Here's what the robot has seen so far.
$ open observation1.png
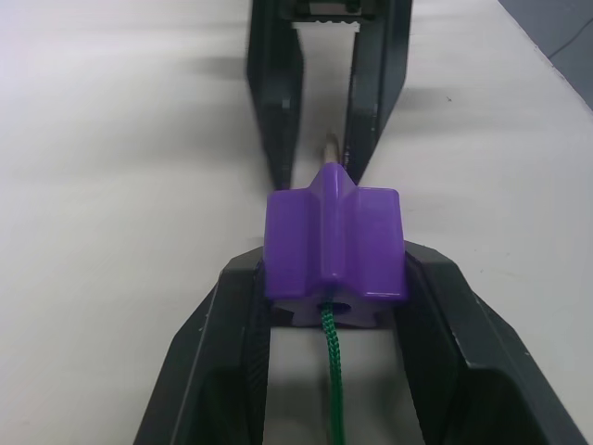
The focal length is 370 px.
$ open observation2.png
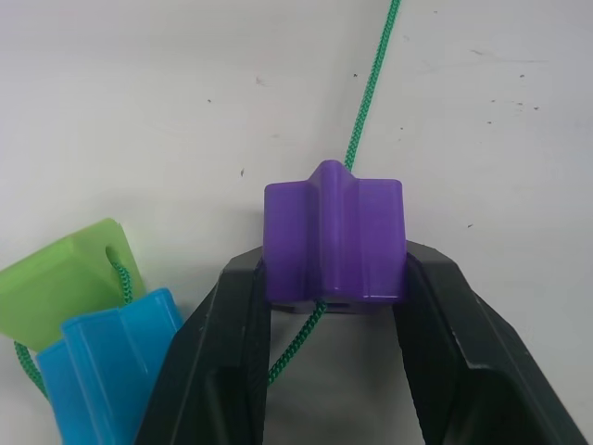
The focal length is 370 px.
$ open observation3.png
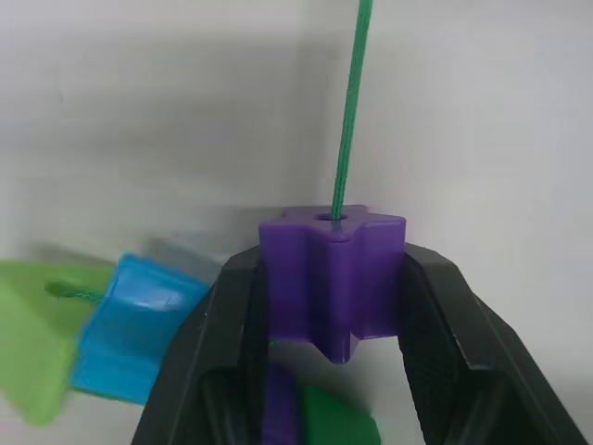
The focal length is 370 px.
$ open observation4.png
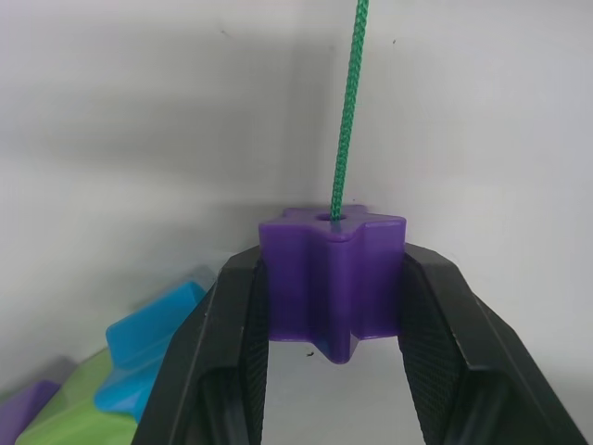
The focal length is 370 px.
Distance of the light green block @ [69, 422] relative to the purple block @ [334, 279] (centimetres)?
7.7
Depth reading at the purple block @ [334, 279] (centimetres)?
7.5
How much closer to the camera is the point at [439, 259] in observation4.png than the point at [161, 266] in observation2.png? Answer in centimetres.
3.2
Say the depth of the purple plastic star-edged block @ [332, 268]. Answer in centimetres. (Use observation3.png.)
7.6
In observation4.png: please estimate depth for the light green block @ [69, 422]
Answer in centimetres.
9.1
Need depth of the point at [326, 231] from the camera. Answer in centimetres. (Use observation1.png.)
7.7
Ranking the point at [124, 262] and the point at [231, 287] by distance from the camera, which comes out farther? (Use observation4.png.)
point at [124, 262]
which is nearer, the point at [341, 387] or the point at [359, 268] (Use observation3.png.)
point at [359, 268]
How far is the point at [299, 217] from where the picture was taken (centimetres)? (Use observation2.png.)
8.6
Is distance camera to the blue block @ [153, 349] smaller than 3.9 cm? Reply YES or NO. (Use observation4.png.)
NO
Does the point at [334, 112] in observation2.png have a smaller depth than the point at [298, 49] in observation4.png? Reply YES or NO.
NO
